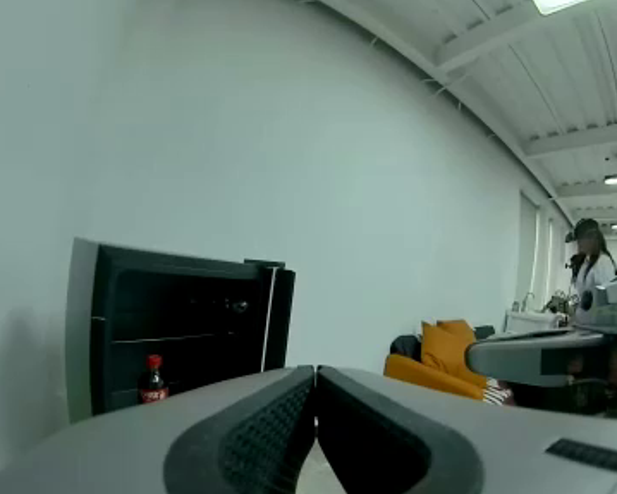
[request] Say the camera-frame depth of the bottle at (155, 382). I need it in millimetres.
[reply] Approximately 462mm
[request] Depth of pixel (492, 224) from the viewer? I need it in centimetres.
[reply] Approximately 252cm
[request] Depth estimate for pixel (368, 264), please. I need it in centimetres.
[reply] Approximately 162cm
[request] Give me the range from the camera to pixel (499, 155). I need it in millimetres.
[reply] Approximately 2745mm
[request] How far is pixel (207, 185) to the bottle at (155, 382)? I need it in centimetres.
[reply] Approximately 90cm
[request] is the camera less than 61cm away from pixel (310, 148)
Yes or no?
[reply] No
